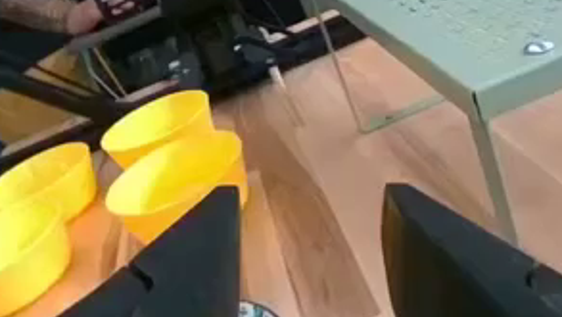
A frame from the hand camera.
1. What's the range from the camera to the spot at pixel (196, 45) (mm)? A rough figure will do. Say it as you would aloud.
seven hundred thirty-five millimetres
2. Let me know the depth of the spot at pixel (520, 145). Report lengths in mm. A rough figure will do. Say it as you would aloud.
four hundred forty-two millimetres
3. distance camera the spot at pixel (327, 150)
Report lengths in mm. A rough figure will do. Say it as you would aloud.
five hundred thirty-nine millimetres
4. How far off is the spot at pixel (309, 183) from whoever took this picture (mm)? A rough figure will do. Say it as you would aloud.
five hundred three millimetres
5. What depth would a depth sensor at the camera report for the spot at pixel (505, 135) (mm)? A rough figure will do. Say it as you would aloud.
four hundred fifty-eight millimetres
6. closer one? the spot at pixel (106, 314) / the spot at pixel (488, 133)
the spot at pixel (106, 314)
